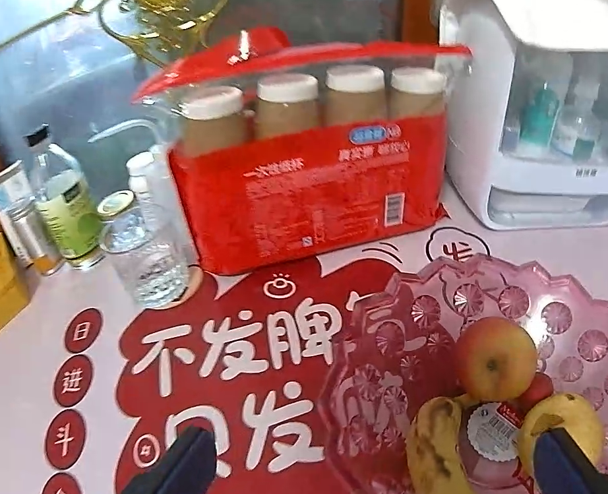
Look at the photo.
From the viewpoint of this photo, the spot at (448, 407) is 26.5 cm away.
From the viewpoint of this photo, the spot at (421, 287) is 32.7 cm away.
From the viewpoint of this photo, the spot at (266, 461) is 28.5 cm away.
From the viewpoint of this photo, the spot at (353, 128) is 36.8 cm away.
From the viewpoint of this photo, the spot at (523, 411) is 27.4 cm away.
From the viewpoint of this photo, the spot at (481, 147) is 41.0 cm away.
The spot at (416, 99) has a depth from the camera of 37.8 cm.
